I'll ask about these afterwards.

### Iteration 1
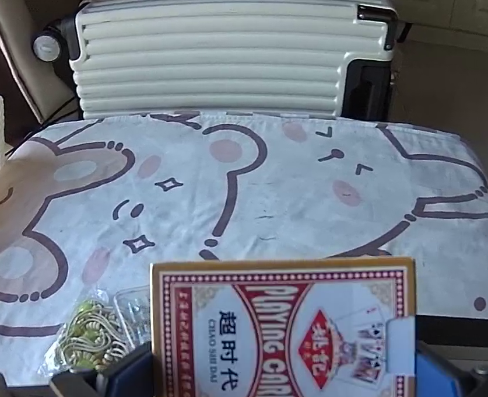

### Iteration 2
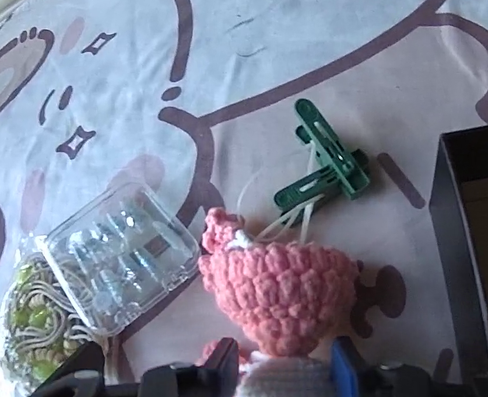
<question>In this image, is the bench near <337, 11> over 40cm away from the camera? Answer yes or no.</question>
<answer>no</answer>
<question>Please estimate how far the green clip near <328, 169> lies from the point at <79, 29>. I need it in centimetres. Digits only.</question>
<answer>26.5</answer>
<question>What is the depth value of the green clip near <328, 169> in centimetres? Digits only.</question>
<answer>20.7</answer>
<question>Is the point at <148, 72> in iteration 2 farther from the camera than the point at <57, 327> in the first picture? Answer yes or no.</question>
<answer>no</answer>
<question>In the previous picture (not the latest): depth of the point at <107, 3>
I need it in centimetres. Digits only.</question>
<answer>61.2</answer>
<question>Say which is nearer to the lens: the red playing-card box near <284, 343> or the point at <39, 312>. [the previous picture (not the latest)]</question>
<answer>red playing-card box near <284, 343></answer>
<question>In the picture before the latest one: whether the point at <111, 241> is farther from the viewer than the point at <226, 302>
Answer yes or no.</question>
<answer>yes</answer>
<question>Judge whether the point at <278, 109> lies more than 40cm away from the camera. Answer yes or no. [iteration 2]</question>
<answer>no</answer>
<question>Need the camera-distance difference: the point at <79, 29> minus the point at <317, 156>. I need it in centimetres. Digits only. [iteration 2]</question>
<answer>12.3</answer>
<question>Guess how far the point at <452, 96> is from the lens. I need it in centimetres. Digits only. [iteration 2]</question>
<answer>21.7</answer>
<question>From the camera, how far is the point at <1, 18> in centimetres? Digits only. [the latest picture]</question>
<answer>41.4</answer>
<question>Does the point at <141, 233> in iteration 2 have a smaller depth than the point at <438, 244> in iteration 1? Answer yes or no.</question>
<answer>yes</answer>
